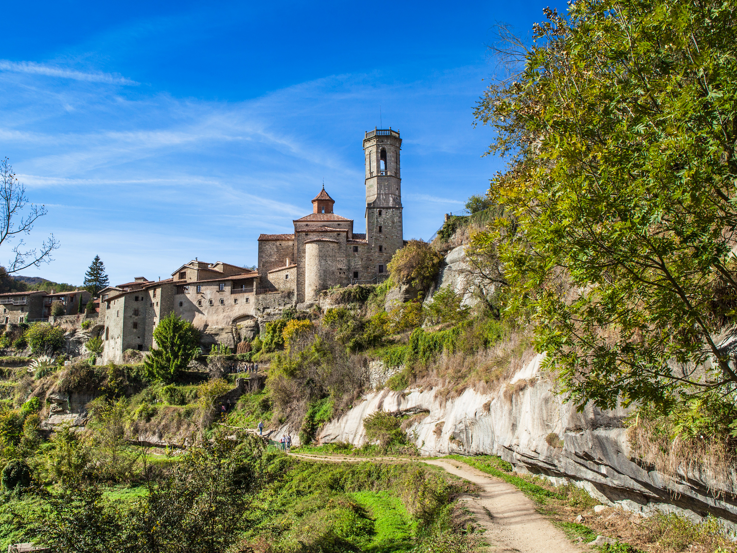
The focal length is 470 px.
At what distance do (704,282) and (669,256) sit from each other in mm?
1864

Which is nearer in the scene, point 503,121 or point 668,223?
point 668,223

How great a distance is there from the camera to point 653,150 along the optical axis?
17.9ft

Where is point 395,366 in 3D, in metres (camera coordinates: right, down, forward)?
(1.42, 4.82, 25.46)

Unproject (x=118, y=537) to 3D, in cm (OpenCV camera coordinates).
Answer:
(-420, 439, 792)

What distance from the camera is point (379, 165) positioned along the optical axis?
48.5m

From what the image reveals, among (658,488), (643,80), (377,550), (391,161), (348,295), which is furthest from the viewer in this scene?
(391,161)

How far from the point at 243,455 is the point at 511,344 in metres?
9.90

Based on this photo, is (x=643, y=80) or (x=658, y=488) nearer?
(x=643, y=80)

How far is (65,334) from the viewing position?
55.5 metres

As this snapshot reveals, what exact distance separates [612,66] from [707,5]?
4.32 ft

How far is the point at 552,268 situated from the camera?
46.6ft

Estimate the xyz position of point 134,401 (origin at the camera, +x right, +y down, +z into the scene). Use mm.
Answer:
(-18049, 9676, 36394)

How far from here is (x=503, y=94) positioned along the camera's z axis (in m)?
14.7

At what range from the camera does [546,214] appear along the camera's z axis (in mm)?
6108

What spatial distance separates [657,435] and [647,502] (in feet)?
6.69

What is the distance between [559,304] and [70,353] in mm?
60480

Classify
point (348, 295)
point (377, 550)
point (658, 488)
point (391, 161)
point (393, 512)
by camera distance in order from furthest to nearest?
point (391, 161) → point (348, 295) → point (393, 512) → point (377, 550) → point (658, 488)

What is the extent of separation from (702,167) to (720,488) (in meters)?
4.70

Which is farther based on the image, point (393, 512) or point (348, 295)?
point (348, 295)

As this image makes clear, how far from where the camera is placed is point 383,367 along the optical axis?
2614 centimetres

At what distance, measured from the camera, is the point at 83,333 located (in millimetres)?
54920

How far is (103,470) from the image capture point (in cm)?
2012
